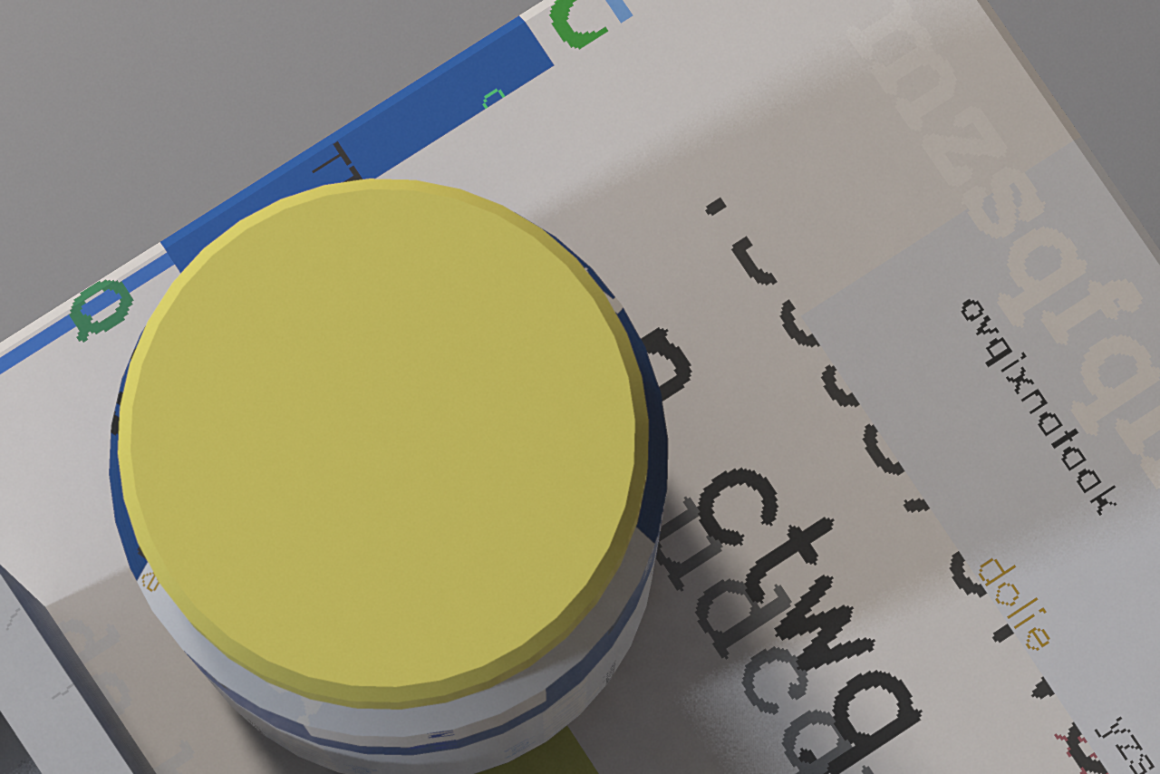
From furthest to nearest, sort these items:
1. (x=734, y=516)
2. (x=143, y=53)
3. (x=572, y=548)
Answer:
1. (x=143, y=53)
2. (x=734, y=516)
3. (x=572, y=548)

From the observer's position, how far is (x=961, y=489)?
0.69 meters

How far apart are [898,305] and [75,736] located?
0.561 ft

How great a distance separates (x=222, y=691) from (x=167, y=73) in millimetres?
790

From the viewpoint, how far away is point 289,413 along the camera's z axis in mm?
580

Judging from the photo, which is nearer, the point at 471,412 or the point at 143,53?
the point at 471,412

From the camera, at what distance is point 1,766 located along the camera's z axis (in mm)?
681

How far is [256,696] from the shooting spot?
0.59 metres

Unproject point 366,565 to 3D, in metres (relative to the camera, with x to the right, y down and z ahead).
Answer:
(-0.030, 0.025, 0.576)

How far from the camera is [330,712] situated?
23.25 inches

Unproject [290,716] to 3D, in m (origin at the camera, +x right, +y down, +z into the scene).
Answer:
(-0.042, 0.048, 0.592)

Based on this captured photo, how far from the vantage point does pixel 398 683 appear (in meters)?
0.57

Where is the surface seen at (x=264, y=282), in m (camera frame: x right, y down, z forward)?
(-0.045, -0.015, 0.584)

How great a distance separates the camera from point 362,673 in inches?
22.59

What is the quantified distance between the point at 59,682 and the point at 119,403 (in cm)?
4.5

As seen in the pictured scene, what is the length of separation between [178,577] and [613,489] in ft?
0.21

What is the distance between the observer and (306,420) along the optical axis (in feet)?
1.90

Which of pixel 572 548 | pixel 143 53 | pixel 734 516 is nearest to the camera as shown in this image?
pixel 572 548

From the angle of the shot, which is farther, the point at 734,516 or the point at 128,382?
the point at 734,516

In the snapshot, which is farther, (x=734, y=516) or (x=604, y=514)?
(x=734, y=516)

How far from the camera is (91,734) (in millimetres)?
610

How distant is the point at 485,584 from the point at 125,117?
84.1 centimetres

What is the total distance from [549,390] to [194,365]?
51mm
